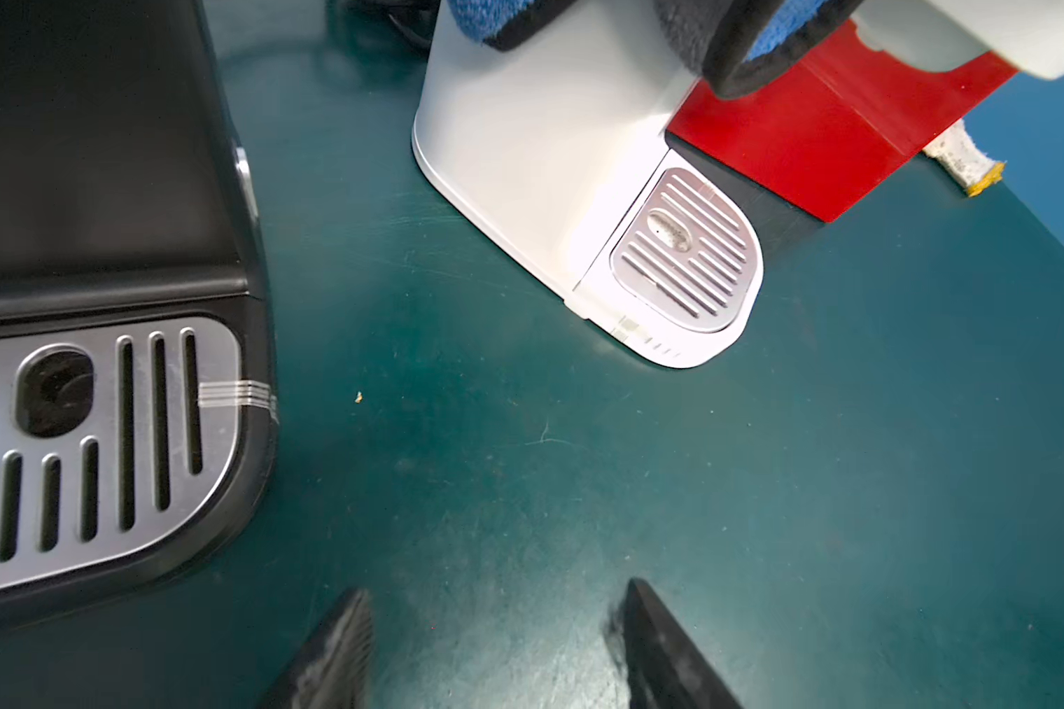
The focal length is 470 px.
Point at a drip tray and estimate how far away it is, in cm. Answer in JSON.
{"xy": [23, 456], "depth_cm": 13.5}
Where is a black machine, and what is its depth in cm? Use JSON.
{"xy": [56, 409], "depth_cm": 14.8}
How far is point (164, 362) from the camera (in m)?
0.158
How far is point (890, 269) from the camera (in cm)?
31.7
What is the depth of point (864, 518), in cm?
23.0
